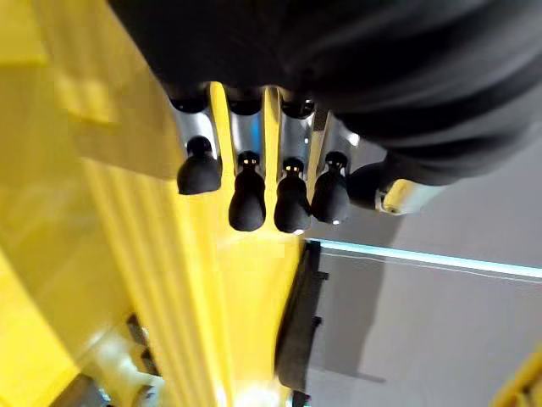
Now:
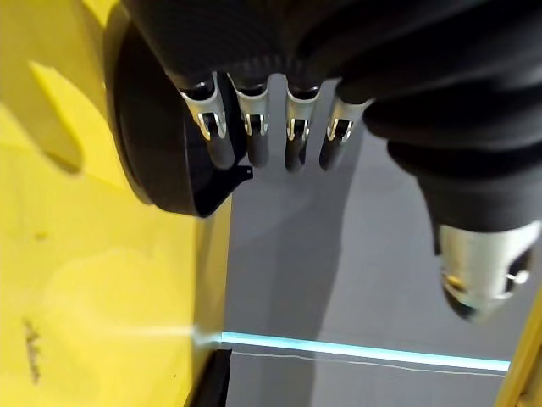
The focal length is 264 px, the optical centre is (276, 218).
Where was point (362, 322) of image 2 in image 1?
[439, 232]
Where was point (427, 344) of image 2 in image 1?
[509, 256]
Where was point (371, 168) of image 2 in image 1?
hidden
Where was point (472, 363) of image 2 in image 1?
out of view
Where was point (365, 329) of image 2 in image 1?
[442, 238]
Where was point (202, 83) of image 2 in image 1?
on the gripper
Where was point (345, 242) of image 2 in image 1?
hidden
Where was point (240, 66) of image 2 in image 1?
on the gripper
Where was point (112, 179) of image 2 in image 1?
hidden
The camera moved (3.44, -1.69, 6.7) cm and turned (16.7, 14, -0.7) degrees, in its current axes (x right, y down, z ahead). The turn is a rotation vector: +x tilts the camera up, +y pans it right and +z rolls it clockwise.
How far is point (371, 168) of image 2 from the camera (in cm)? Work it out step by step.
In image 1: hidden, so can't triangulate
Depth ≈ 69.9 cm
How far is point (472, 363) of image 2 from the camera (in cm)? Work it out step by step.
In image 1: out of view, so can't triangulate
Depth ≈ 84.9 cm
